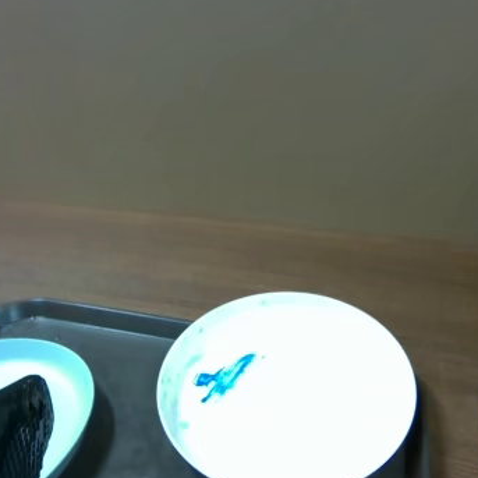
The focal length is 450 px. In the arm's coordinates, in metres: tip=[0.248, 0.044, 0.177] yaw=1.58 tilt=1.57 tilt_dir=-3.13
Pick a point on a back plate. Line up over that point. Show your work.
Back plate: pixel (287, 388)
Spot straight below the gripper: below the picture
Gap right in the picture ≈ 0.011 m
Gap up in the picture ≈ 0.190 m
Picture right, in the arm's axes = (cos(yaw), sin(yaw)) = (cos(1.58), sin(1.58)) = (-0.009, 1.000)
Picture up, in the arm's axes = (-sin(yaw), cos(yaw)) = (-1.000, -0.009)
Move = gap right · picture right + gap up · picture up = 0.011 · (-0.009, 1.000) + 0.190 · (-1.000, -0.009) = (-0.190, 0.009) m
Goal = tip + move = (0.248, 0.044) + (-0.190, 0.009) = (0.058, 0.053) m
Distance to move = √((-0.190)² + 0.009²) = 0.190 m
Lined up before the move (within 0.02 m)? 0.190 ≥ 0.02, so no
